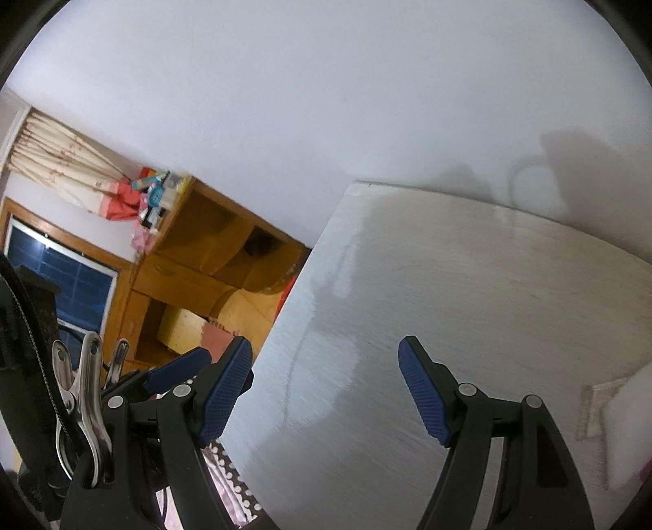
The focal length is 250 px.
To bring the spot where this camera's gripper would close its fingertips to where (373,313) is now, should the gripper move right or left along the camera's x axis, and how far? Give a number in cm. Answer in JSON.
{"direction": "right", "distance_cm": 3.9}

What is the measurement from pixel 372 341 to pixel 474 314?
0.091 meters

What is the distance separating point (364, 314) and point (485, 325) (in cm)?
10.9

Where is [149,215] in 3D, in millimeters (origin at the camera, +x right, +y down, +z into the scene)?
(-893, -284, 996)

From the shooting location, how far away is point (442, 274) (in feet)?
0.645

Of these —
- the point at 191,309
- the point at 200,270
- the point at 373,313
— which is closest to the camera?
the point at 373,313

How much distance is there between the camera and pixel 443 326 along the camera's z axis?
0.182 metres

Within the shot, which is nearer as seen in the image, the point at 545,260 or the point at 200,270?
the point at 545,260

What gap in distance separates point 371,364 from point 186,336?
2203mm

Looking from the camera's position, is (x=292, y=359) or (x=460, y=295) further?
(x=292, y=359)

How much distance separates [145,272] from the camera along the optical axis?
4.378 feet

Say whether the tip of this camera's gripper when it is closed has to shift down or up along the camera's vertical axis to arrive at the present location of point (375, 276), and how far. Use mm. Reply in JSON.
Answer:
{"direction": "up", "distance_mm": 33}

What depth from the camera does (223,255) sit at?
3.870 ft

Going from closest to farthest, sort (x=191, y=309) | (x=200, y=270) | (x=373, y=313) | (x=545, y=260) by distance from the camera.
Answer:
1. (x=545, y=260)
2. (x=373, y=313)
3. (x=200, y=270)
4. (x=191, y=309)

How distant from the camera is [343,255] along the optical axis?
26.5 centimetres

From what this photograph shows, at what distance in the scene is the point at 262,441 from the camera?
236 mm

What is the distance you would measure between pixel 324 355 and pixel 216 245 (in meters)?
1.212

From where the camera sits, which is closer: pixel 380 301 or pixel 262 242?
pixel 380 301

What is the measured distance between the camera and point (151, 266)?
1338 mm

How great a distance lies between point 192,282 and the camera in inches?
62.71

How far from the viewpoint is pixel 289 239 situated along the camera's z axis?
1213 millimetres

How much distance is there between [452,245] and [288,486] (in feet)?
0.971

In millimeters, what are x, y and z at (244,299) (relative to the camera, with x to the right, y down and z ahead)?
(-608, 188, 1727)

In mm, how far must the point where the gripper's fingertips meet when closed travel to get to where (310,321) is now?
132

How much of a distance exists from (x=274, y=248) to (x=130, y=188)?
3.584 ft

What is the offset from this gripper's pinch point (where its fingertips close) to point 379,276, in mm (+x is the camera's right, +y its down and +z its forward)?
(46, -33, 102)

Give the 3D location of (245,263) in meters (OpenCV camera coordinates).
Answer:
(-0.518, -0.055, 1.506)
